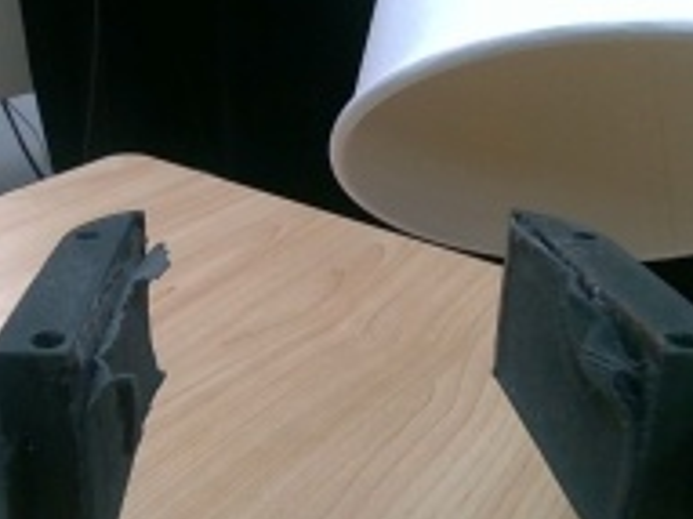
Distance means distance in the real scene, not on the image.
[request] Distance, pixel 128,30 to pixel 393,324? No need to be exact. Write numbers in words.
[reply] One hundred thirteen centimetres.
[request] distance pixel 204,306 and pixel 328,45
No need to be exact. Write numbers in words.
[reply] Ninety-two centimetres.
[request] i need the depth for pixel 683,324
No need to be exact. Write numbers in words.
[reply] Eight centimetres.
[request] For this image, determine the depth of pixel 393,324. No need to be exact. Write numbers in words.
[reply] Forty-one centimetres.
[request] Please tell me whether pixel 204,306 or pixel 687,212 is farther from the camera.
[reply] Pixel 204,306.
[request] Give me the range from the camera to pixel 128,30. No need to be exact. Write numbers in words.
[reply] One hundred thirty-six centimetres.
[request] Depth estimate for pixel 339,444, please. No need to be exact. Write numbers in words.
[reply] Thirty-two centimetres.
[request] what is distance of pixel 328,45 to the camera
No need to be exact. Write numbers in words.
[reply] One hundred twenty-six centimetres.
